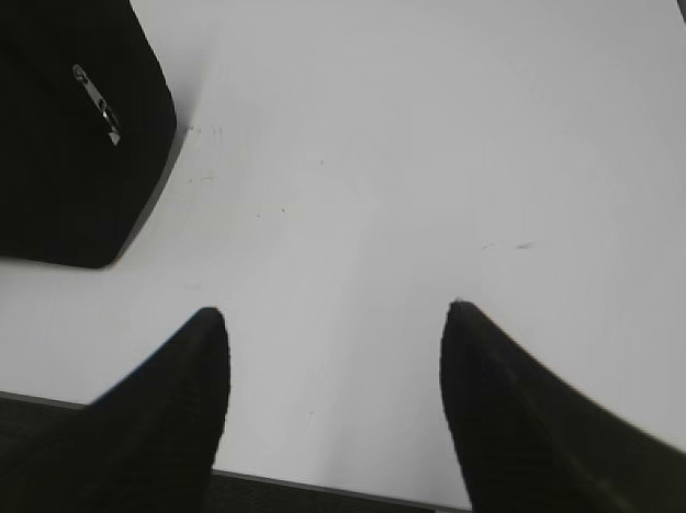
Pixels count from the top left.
farther one between pixel (604, 429) and pixel (243, 200): pixel (243, 200)
distant one of pixel (516, 10), pixel (676, 348): pixel (516, 10)
d(pixel (77, 330), pixel (676, 348)) (millimeters): 398
lens-to-pixel (260, 169) distance (millimeters): 444
true distance pixel (325, 455) to pixel (260, 169) (millimeters): 232
pixel (77, 330) depth from viewpoint (millimeters): 370
camera range to pixel (325, 455) (millimeters): 324
pixel (604, 429) ↔ pixel (243, 200) distance (millimeters): 377
